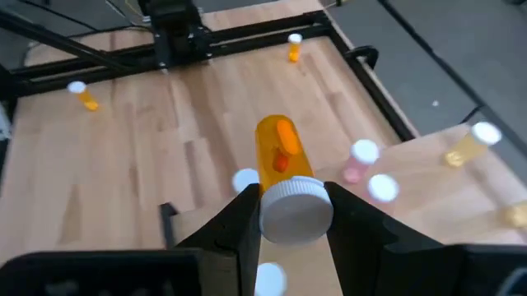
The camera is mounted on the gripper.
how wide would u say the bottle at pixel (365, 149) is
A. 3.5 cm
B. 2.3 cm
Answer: B
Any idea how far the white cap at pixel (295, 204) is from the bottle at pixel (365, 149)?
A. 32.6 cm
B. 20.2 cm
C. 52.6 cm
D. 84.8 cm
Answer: B
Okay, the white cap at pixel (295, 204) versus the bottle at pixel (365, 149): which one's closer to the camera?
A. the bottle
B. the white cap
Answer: B
